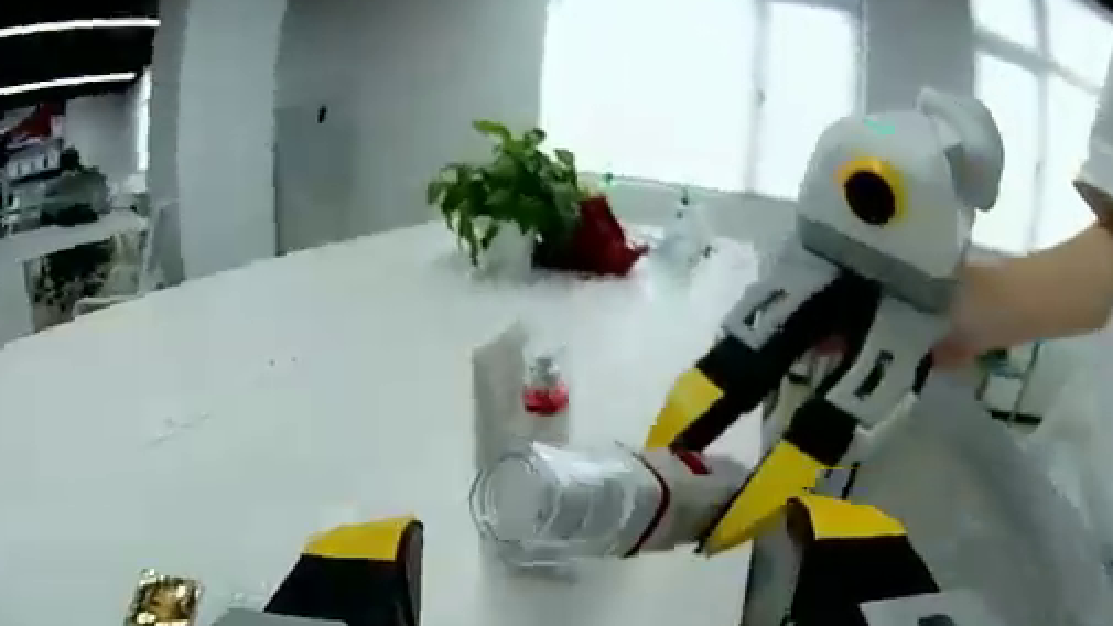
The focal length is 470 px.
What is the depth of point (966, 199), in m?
0.132
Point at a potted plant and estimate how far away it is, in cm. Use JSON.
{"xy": [516, 203], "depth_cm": 100.2}
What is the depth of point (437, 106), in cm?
268.0
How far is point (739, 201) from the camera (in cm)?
227.9
